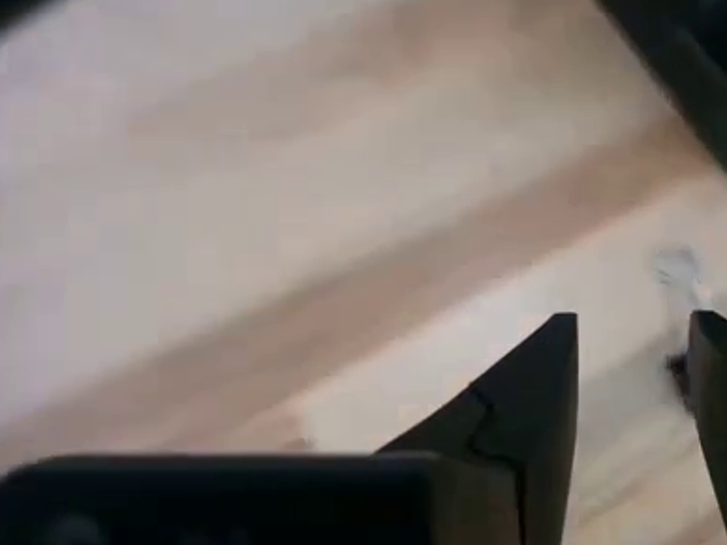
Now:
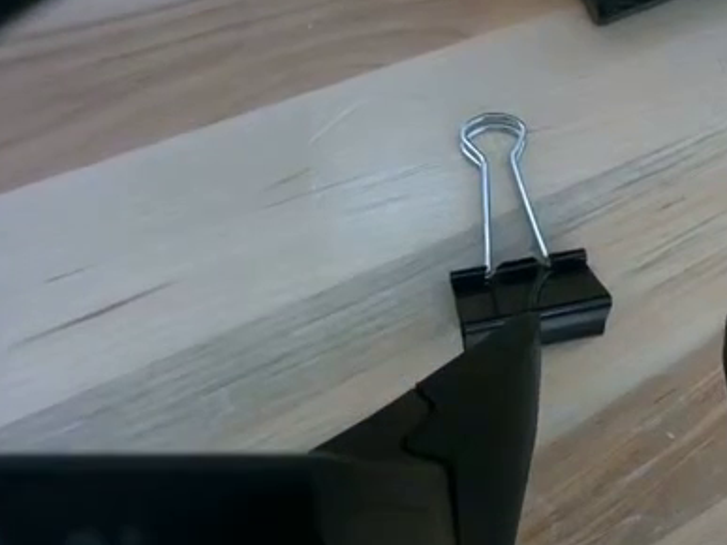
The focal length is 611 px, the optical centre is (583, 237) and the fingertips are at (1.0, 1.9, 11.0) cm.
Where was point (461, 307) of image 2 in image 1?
[678, 381]
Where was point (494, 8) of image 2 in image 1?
[660, 178]
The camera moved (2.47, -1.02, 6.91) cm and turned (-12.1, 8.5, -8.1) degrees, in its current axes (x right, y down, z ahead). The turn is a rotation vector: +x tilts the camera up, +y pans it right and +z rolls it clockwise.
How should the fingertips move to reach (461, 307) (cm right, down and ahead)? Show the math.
Same point in image 1: (678, 381)
Lens distortion: small
With the camera's turn undone = (678, 381) rotated by (12.1, -8.5, 8.1) degrees = (574, 254)
Parallax in x = 574 − 461 = 113 px
Pixels from centre = 574 − 583 = -9 px
Depth = (focal length × move right − pixels from centre × move ahead) ÷ parallax = (611 × 2.47 − (-9) × 6.91) ÷ 113 = (1509.17 − (-62.19)) ÷ 113 = 1571.36 ÷ 113 = 13.9 cm
Right of the camera = (x − centre x) × depth ÷ focal length = (461 − 583) × 13.9 ÷ 611 = -2.8 cm
Down from the camera = (y − centre y) × depth ÷ focal length = (307 − 237) × 13.9 ÷ 611 = 1.6 cm
Offset = (right, down, depth) − fingertips = (-2.8, 1.6, 13.9) − (1.0, 1.9, 11.0) = (-3.8, -0.3, 2.9) cm
Between the fingers? no
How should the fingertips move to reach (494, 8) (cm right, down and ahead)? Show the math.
Same point in image 1: (660, 178)
Lens distortion: small
With the camera's turn undone = (660, 178) rotated by (12.1, -8.5, 8.1) degrees = (587, 50)
Parallax in x = 587 − 494 = 93 px
Pixels from centre = 587 − 583 = 4 px
Depth = (focal length × move right − pixels from centre × move ahead) ÷ parallax = (611 × 2.47 − 4 × 6.91) ÷ 93 = (1509.17 − 27.64) ÷ 93 = 1481.53 ÷ 93 = 15.9 cm
Right of the camera = (x − centre x) × depth ÷ focal length = (494 − 583) × 15.9 ÷ 611 = -2.3 cm
Down from the camera = (y − centre y) × depth ÷ focal length = (8 − 237) × 15.9 ÷ 611 = -6.0 cm
Offset = (right, down, depth) − fingertips = (-2.3, -6.0, 15.9) − (1.0, 1.9, 11.0) = (-3.3, -7.9, 4.9) cm
Between the fingers? no
